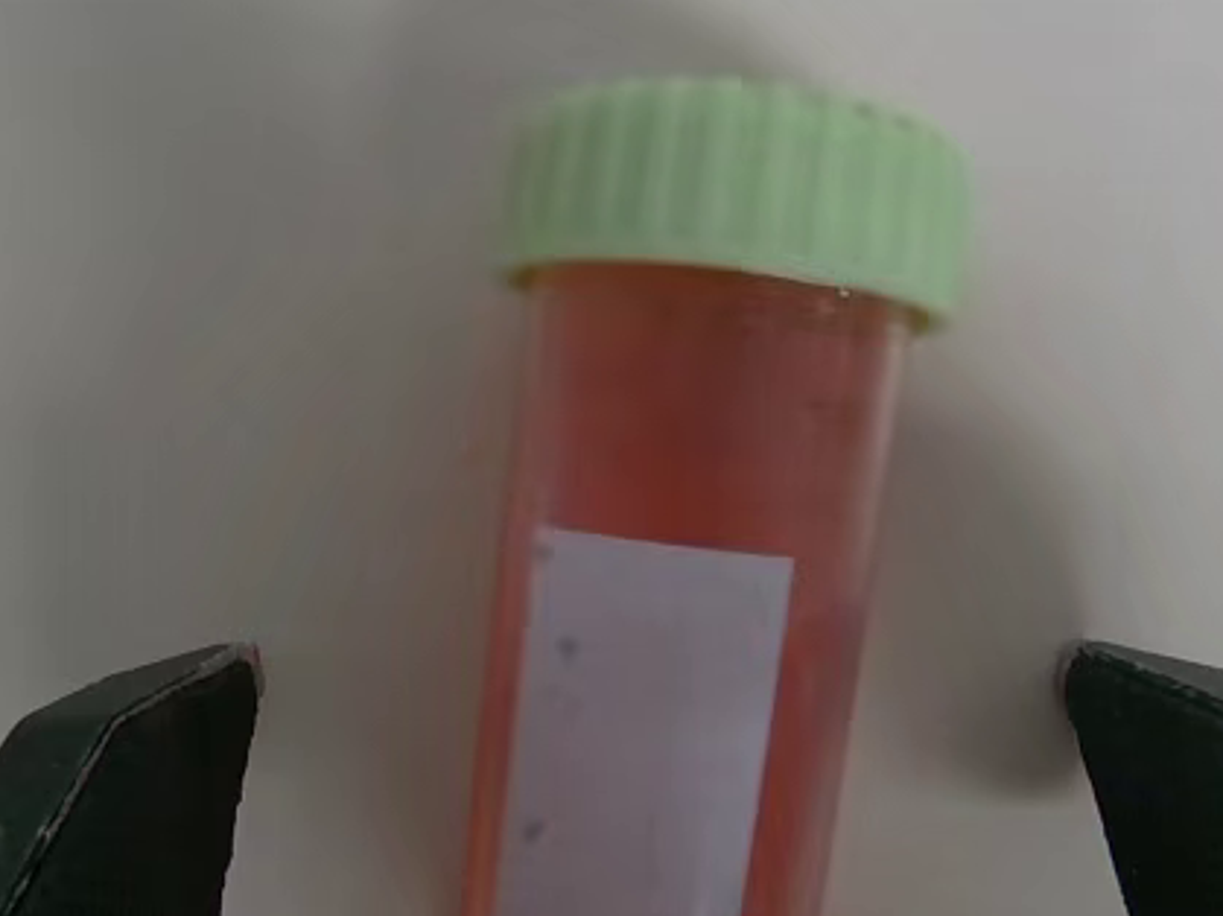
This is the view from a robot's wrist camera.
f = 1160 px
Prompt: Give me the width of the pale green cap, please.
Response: 1.2 cm.

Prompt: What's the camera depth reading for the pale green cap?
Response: 7.7 cm.

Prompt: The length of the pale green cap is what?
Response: 3.6 cm.

